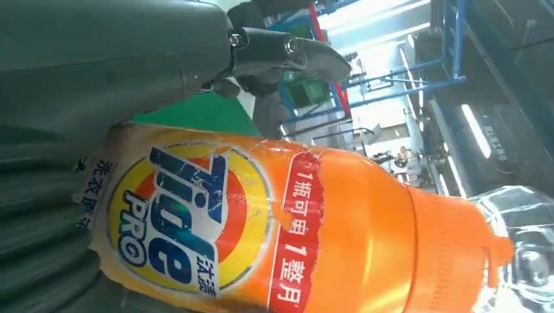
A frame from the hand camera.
- distance from camera to pixel (180,122): 61.1 centimetres.
